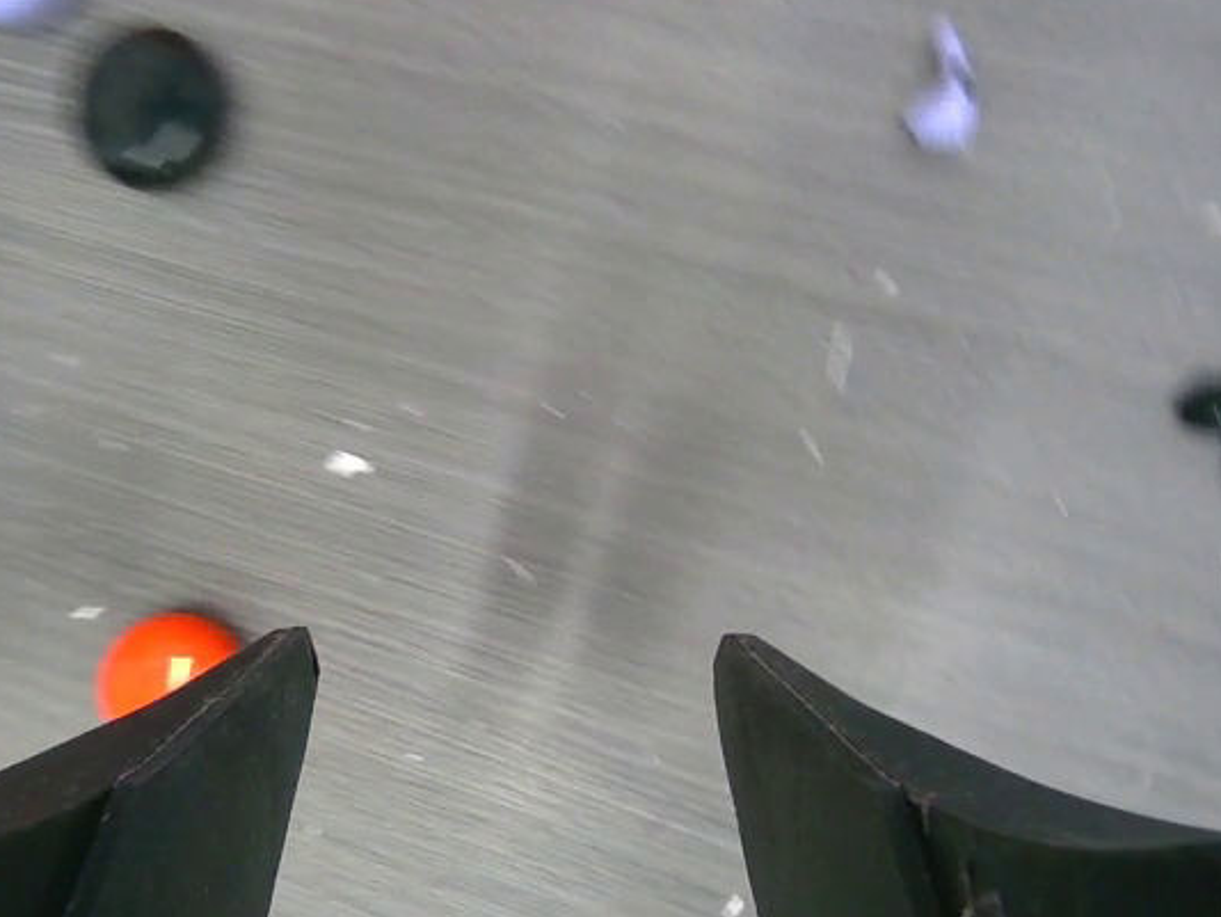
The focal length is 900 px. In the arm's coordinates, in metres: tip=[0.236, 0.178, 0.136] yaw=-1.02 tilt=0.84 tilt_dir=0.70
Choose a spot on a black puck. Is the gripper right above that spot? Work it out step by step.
Black puck: at (154, 110)
Going straight down, the gripper lands at: (587, 583)
Gap right in the image ≈ -0.128 m
Gap up in the image ≈ 0.143 m
Image right, in the arm's axes = (cos(yaw), sin(yaw)) = (cos(-1.02), sin(-1.02)) = (0.523, -0.852)
Image up, in the arm's axes = (-sin(yaw), cos(yaw)) = (0.852, 0.523)
Move = gap right × image right + gap up × image up = -0.128 × (0.523, -0.852) + 0.143 × (0.852, 0.523) = (0.055, 0.184) m
Goal = tip + move = (0.236, 0.178) + (0.055, 0.184) = (0.291, 0.362) m
Length of the move = √(0.055² + 0.184²) = 0.192 m
Lined up (within 0.02 m)? 0.192 ≥ 0.02, so no
